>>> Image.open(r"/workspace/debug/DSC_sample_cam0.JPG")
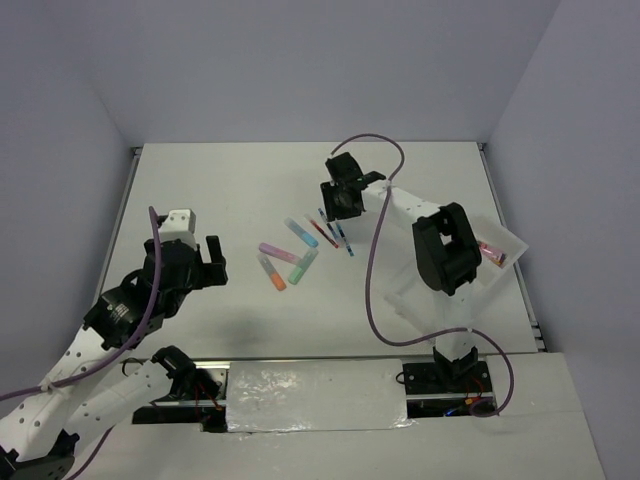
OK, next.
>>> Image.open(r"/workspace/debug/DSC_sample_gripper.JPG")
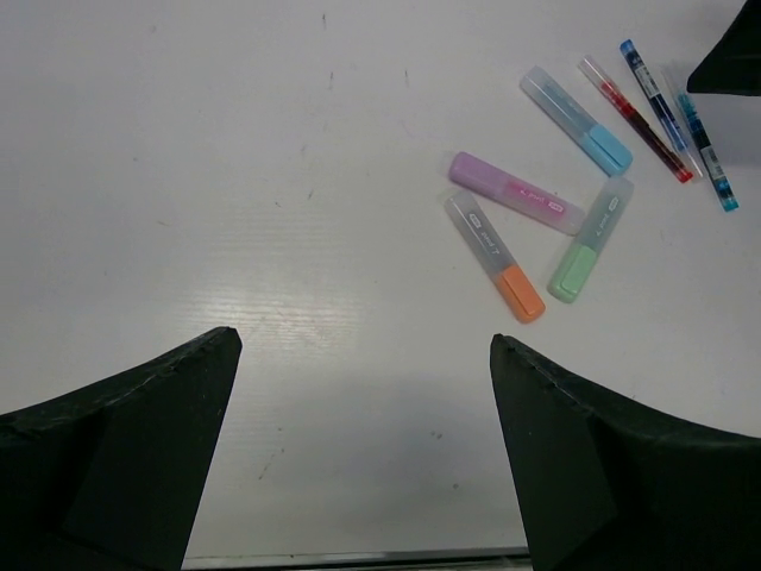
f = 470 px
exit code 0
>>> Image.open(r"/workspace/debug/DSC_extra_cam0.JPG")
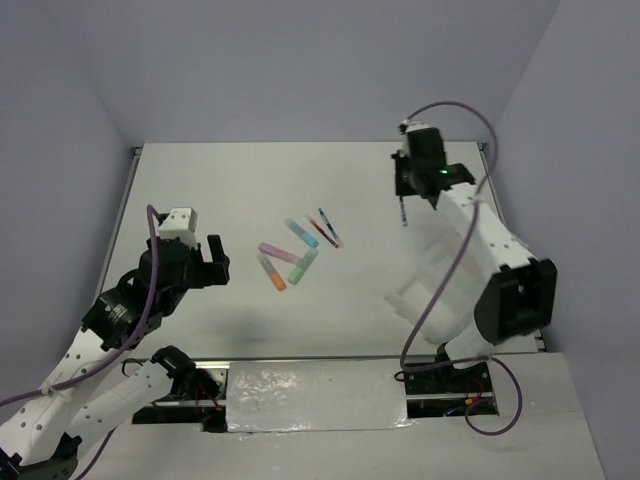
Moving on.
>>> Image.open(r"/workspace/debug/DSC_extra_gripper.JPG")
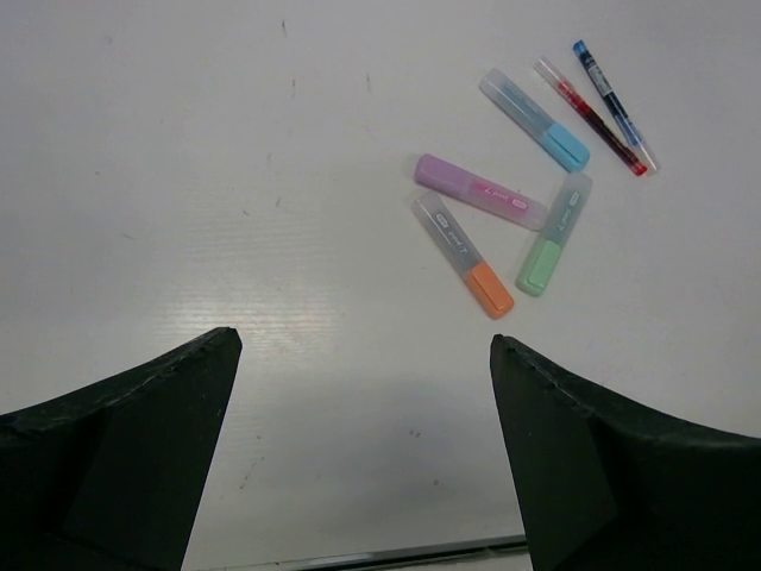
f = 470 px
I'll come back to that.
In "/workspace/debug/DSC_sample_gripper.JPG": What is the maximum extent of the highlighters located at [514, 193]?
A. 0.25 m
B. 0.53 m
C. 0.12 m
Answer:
C. 0.12 m
